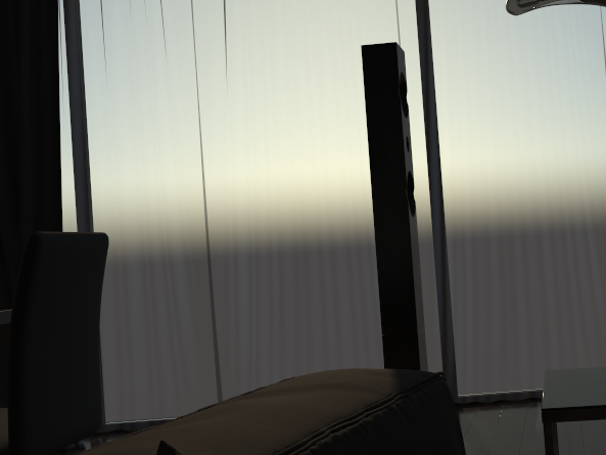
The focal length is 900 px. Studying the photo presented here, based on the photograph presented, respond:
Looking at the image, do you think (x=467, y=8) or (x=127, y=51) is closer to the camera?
(x=467, y=8)

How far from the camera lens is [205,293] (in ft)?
16.3

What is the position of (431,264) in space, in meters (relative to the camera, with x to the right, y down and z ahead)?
(0.68, 0.20, 4.78)

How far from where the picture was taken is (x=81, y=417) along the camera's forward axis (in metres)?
2.57

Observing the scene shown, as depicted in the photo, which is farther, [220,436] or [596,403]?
[596,403]

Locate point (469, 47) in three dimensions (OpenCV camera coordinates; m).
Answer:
(0.89, -0.97, 4.76)

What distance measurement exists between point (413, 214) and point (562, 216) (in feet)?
9.81

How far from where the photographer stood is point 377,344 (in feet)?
15.8

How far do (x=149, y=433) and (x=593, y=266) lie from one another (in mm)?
3900

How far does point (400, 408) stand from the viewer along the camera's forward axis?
123 centimetres

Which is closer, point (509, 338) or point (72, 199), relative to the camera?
point (509, 338)

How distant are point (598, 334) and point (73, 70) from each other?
3123 millimetres

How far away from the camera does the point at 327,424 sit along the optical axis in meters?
1.09

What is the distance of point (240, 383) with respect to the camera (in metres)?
4.91

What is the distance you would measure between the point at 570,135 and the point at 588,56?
17.6 inches

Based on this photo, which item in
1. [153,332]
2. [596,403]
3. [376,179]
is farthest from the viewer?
[153,332]

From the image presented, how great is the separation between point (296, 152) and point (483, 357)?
1474mm

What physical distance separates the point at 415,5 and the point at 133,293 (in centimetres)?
214

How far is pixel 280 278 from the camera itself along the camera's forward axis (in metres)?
4.86

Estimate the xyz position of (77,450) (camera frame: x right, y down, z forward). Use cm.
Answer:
(-107, 108, 468)

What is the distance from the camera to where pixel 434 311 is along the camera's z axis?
4.76 m

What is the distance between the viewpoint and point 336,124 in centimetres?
490

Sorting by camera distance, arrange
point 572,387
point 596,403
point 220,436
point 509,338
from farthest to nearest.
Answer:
point 509,338 > point 572,387 > point 596,403 > point 220,436
